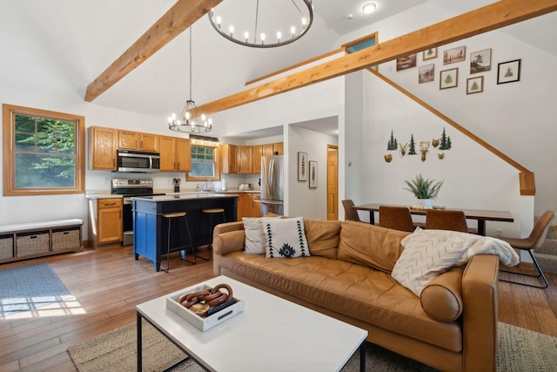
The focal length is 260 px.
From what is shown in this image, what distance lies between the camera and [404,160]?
4969 mm

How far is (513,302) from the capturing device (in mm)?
2623

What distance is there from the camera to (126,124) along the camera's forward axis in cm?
540

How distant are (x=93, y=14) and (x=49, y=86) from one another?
178 centimetres

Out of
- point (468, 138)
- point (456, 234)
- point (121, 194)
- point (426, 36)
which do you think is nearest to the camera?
point (456, 234)

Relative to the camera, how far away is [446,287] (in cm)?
143

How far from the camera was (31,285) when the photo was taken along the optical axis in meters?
3.03

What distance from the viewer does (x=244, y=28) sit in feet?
16.2

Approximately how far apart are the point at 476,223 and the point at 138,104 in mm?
6648

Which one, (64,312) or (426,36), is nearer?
(64,312)

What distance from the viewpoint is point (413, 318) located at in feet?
4.94

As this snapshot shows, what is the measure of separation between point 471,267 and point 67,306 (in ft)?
11.2

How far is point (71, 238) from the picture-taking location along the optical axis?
430 cm

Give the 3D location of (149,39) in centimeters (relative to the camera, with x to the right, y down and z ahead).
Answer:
(-155, -176, 313)

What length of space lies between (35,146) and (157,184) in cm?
210

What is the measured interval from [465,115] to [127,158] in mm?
6488

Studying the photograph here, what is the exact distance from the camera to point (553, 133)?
4.15m

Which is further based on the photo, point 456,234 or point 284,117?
point 284,117

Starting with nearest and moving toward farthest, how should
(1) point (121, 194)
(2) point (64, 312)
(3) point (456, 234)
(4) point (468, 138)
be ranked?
(3) point (456, 234), (2) point (64, 312), (4) point (468, 138), (1) point (121, 194)

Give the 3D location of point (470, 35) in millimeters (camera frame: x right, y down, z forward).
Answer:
(1935, -1518, 2627)

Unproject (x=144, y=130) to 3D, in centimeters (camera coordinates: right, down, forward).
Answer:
(-290, -121, 566)

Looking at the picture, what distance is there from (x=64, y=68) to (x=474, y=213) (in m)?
6.47

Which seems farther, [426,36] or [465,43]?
[465,43]
